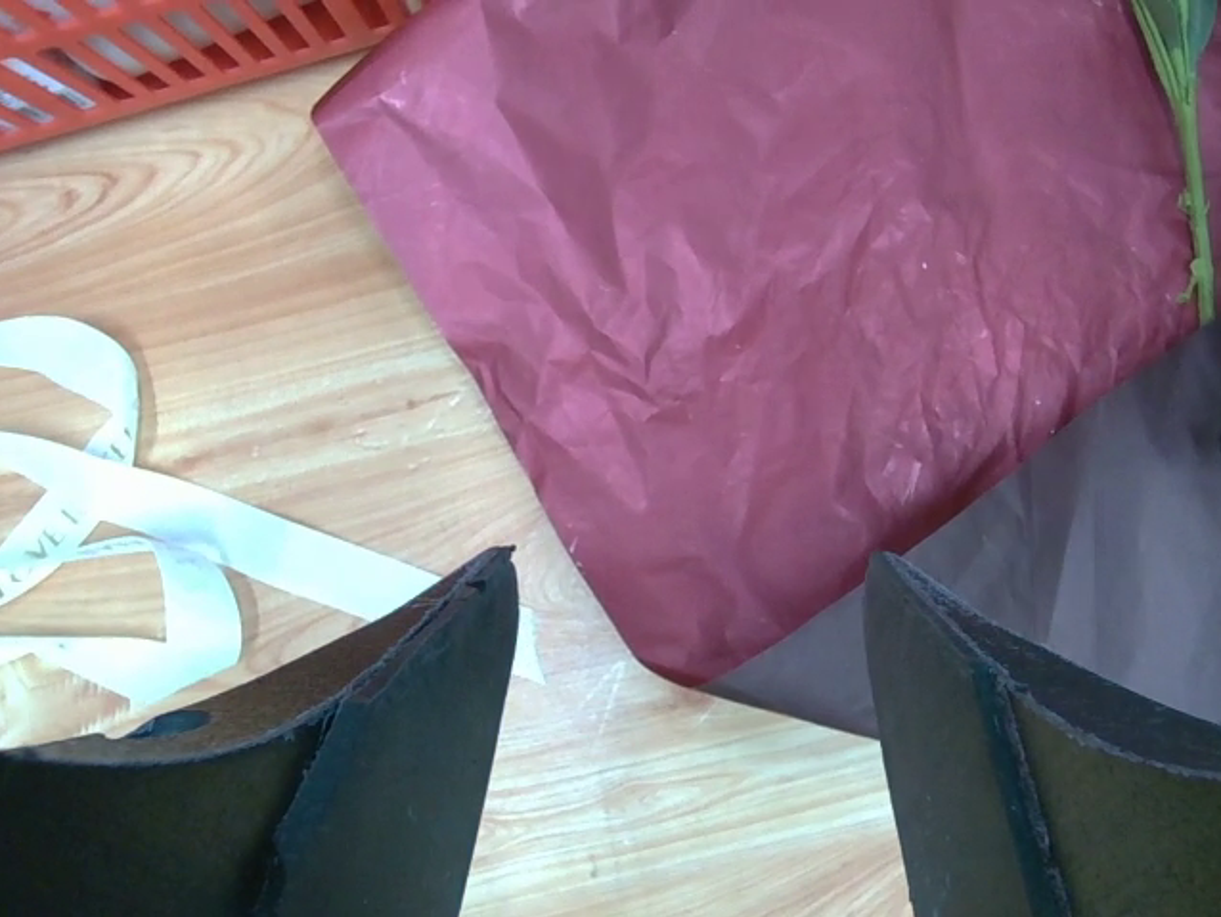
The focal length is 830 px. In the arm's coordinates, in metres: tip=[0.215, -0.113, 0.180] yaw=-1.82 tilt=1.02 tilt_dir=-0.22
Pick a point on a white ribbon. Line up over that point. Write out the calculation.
White ribbon: pixel (211, 535)
Going straight down, the gripper lands at: (704, 568)
Error right in the picture: about -0.196 m
Error up in the picture: about 0.010 m
Picture right, in the arm's axes = (cos(yaw), sin(yaw)) = (cos(-1.82), sin(-1.82)) = (-0.247, -0.969)
Picture up, in the arm's axes = (-sin(yaw), cos(yaw)) = (0.969, -0.247)
Move = error right * picture right + error up * picture up = -0.196 * (-0.247, -0.969) + 0.010 * (0.969, -0.247) = (0.058, 0.187) m
Target = tip + move = (0.215, -0.113) + (0.058, 0.187) = (0.273, 0.074) m
Distance to move = sqrt(0.058^2 + 0.187^2) = 0.196 m
Lined up before the move (within 0.02 m)? 0.196 >= 0.02, so no
